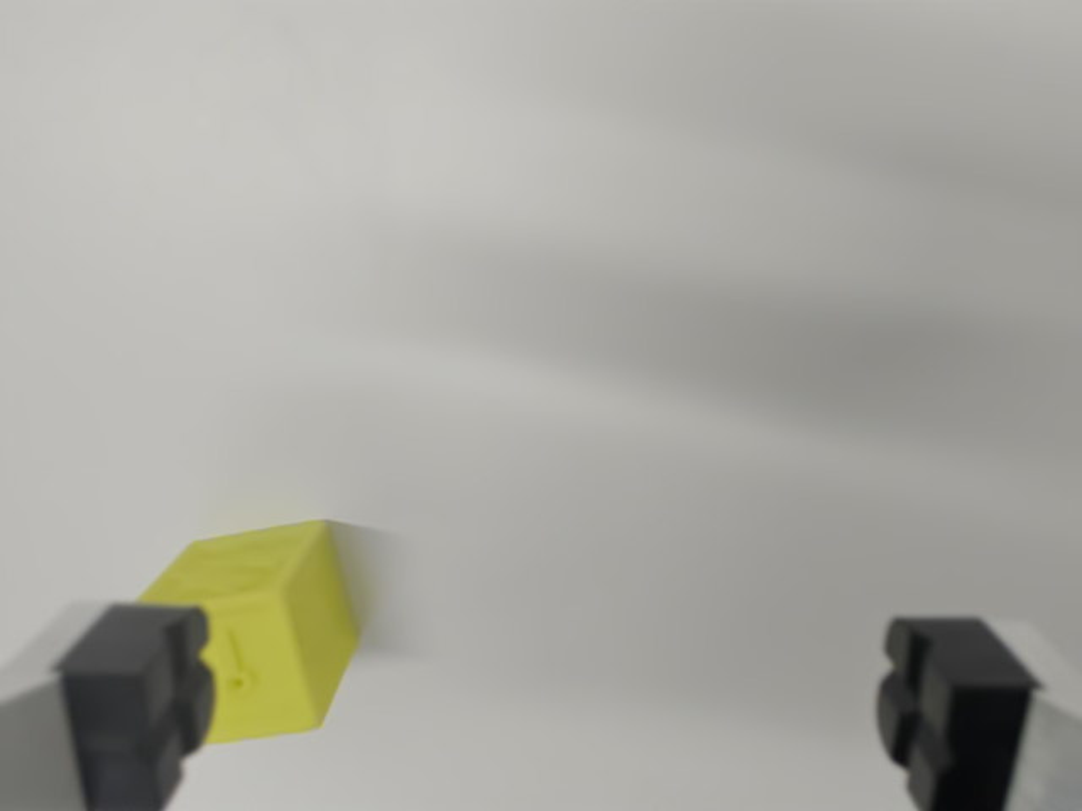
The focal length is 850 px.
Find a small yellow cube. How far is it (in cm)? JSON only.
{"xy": [267, 587], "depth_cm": 28.5}
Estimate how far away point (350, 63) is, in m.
0.282
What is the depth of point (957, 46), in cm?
28.1
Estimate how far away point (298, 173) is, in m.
0.292
